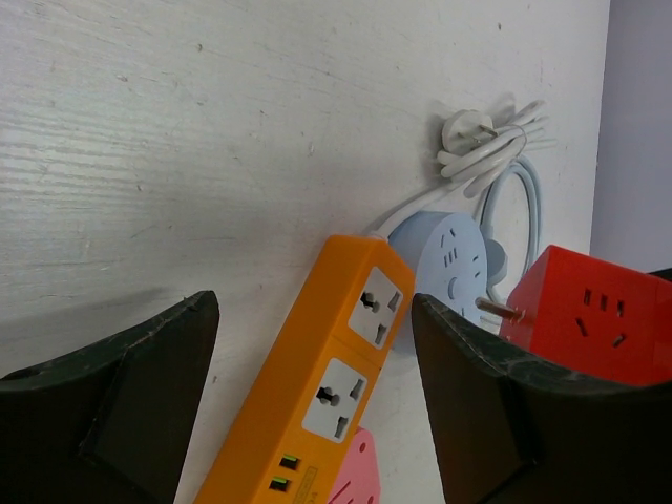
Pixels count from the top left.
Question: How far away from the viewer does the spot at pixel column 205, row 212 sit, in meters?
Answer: 0.170 meters.

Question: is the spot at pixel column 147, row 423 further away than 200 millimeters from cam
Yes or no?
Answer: No.

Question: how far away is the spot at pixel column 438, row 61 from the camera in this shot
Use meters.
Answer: 0.285 meters.

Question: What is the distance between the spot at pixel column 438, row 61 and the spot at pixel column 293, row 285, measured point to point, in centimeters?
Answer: 19.3 centimeters.

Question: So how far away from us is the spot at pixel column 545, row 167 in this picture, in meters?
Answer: 0.465 meters.

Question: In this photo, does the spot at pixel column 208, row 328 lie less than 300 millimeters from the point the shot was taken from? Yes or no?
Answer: Yes.

